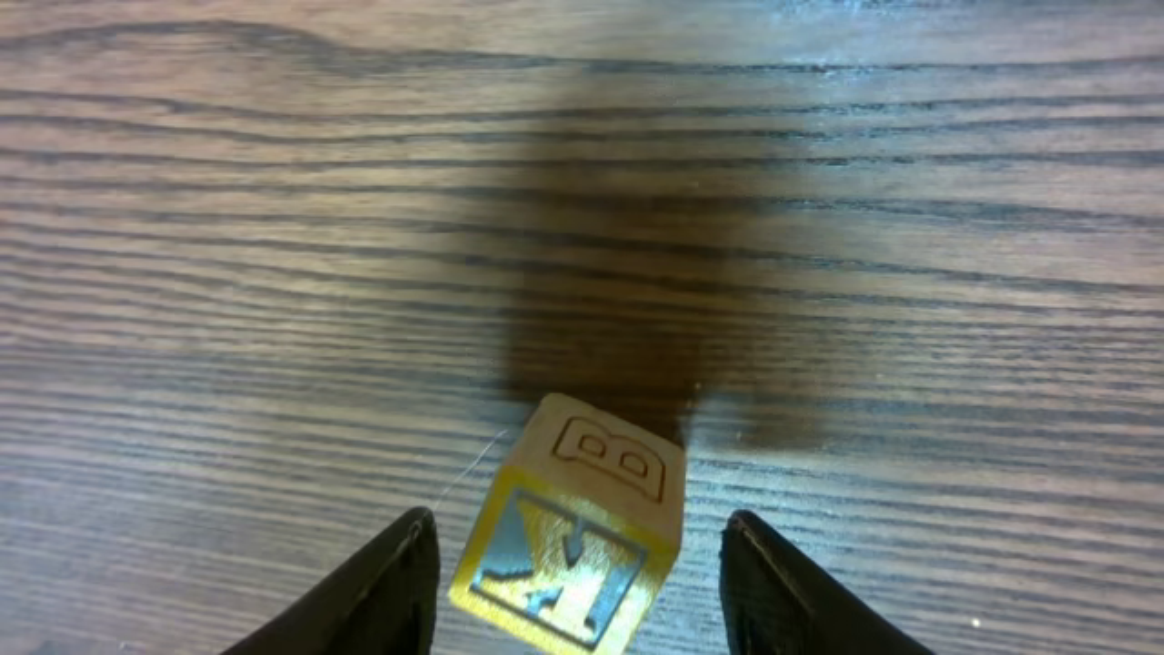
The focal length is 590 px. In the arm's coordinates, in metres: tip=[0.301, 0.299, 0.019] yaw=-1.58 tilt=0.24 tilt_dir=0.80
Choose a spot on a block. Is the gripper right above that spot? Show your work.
Block: pixel (571, 548)
Spot straight below the gripper: (575, 542)
Gap right in the picture ≈ 0.000 m
Gap up in the picture ≈ 0.003 m
Picture right, in the arm's axes = (cos(yaw), sin(yaw)) = (cos(-1.58), sin(-1.58)) = (-0.009, -1.000)
Picture up, in the arm's axes = (-sin(yaw), cos(yaw)) = (1.000, -0.009)
Move = gap right * picture right + gap up * picture up = 0.000 * (-0.009, -1.000) + 0.003 * (1.000, -0.009) = (0.003, 0.000) m
Goal = tip + move = (0.301, 0.299) + (0.003, 0.000) = (0.304, 0.299) m
Distance to move = sqrt(0.003^2 + 0.000^2) = 0.003 m
Lined up (within 0.02 m)? 0.003 < 0.02, so yes
